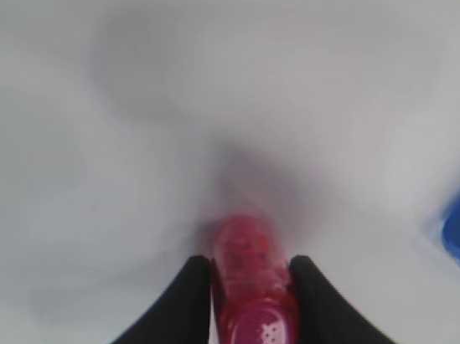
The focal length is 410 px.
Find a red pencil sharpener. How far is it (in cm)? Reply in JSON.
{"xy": [255, 304], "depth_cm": 9.1}
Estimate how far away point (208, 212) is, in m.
0.12
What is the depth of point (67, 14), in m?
0.09
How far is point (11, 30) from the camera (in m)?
0.09
